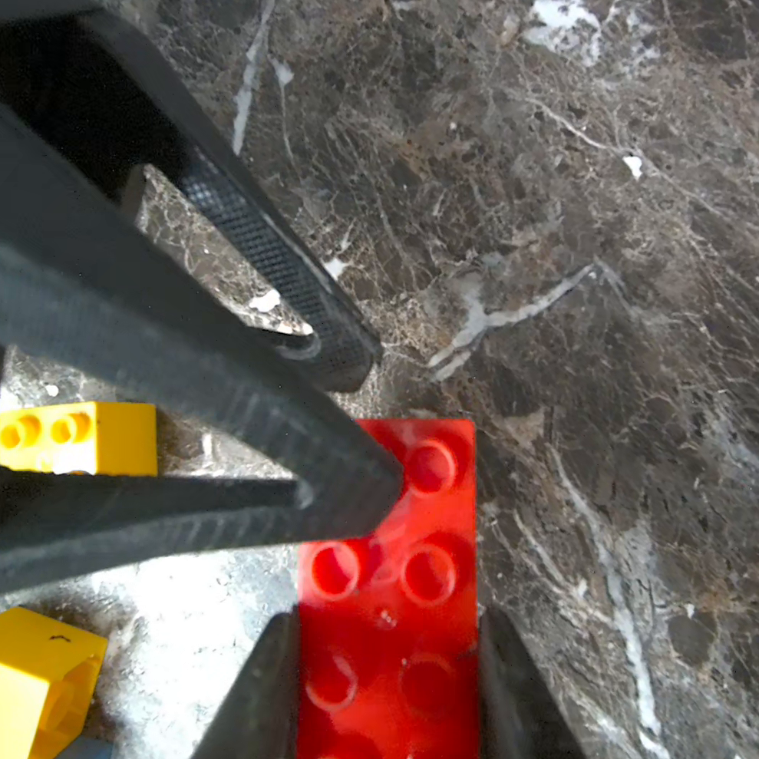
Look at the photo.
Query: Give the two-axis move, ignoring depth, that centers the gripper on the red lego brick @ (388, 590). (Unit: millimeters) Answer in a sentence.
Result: To center the red lego brick @ (388, 590) on the tool axis, the gripper moves 1 mm right and 14 mm up.
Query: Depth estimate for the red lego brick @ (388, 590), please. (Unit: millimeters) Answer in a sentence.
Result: As far as I can tell, the red lego brick @ (388, 590) is 87 mm from the camera.
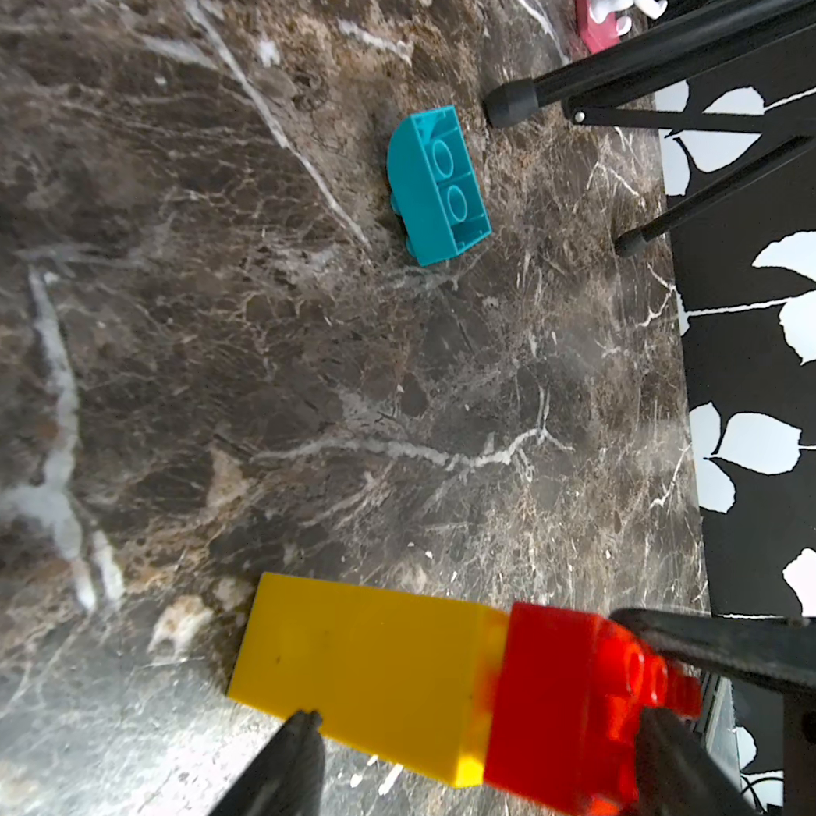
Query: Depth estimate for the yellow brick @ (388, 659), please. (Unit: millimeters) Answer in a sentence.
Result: As far as I can tell, the yellow brick @ (388, 659) is 114 mm from the camera.
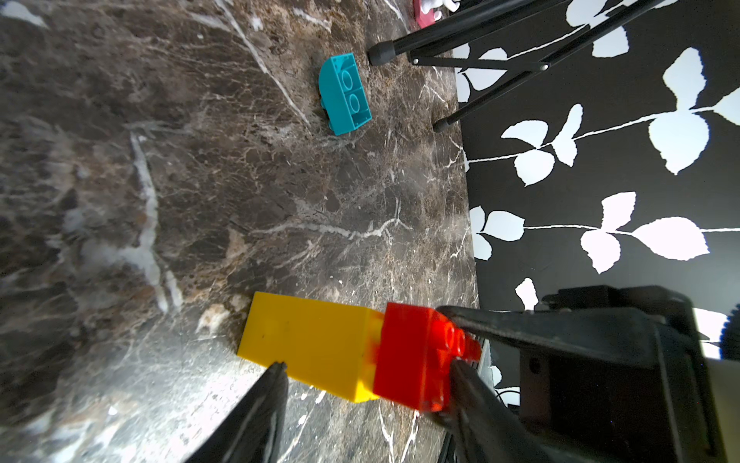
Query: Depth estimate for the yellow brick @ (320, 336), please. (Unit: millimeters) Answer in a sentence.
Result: As far as I can tell, the yellow brick @ (320, 336) is 111 mm from the camera.
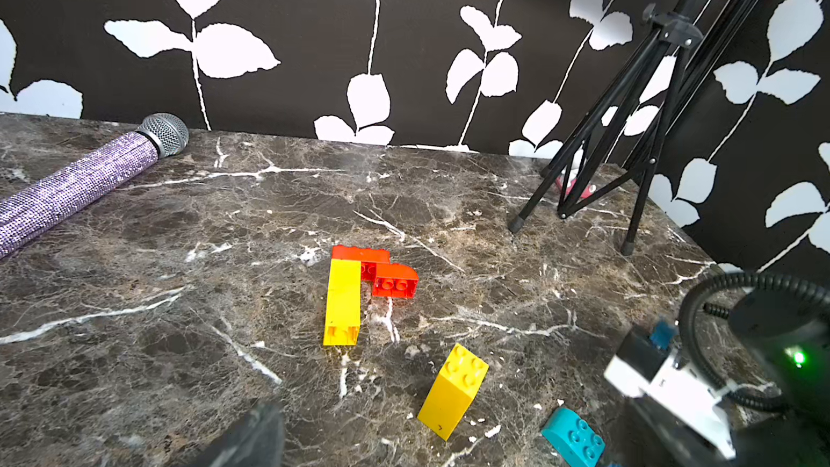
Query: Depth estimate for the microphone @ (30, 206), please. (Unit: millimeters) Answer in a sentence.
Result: As far as I can tell, the microphone @ (30, 206) is 330 mm from the camera.
